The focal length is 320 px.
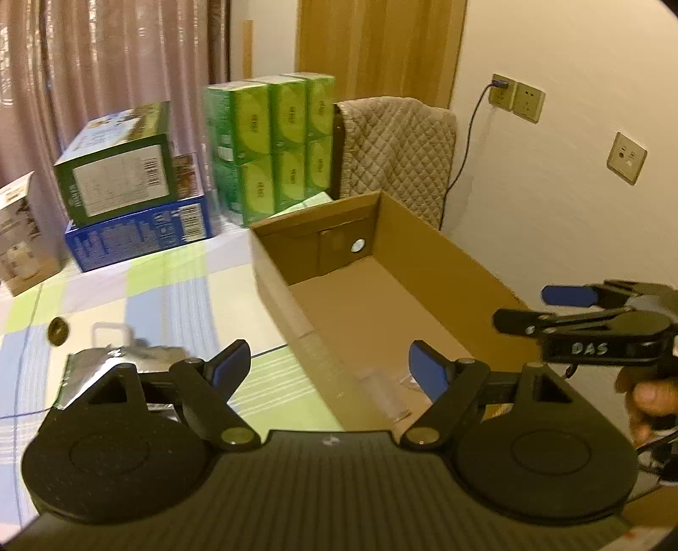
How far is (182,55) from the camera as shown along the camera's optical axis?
986mm

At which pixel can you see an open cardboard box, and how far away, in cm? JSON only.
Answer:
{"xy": [424, 237], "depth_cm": 40.3}

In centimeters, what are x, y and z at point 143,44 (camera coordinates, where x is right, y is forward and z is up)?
(-76.7, 87.5, 91.3)

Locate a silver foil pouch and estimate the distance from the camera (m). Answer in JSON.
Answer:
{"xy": [90, 364], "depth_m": 0.270}

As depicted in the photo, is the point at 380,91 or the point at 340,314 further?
the point at 380,91

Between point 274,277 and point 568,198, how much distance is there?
69.1 centimetres

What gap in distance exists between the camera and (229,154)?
47.2 centimetres

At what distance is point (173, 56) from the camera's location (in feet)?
3.181

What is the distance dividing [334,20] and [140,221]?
0.557m

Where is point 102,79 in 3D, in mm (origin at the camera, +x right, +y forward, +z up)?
(-946, 873, 780)

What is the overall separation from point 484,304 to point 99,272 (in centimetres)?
60.0

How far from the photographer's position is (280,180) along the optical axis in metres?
0.570

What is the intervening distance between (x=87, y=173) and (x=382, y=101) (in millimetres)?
642

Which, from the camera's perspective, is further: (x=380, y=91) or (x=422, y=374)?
(x=380, y=91)

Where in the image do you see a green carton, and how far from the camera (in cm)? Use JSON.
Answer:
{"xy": [119, 170], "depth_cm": 38.0}

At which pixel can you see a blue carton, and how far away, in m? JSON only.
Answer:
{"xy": [140, 233], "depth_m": 0.461}

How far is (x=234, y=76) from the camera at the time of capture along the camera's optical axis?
1.088 meters

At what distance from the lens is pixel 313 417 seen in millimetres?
321

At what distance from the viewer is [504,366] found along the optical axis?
0.340m

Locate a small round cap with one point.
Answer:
(57, 329)

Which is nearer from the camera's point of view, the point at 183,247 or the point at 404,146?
the point at 183,247

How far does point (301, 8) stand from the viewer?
0.480 meters

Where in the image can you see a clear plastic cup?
[382,390]
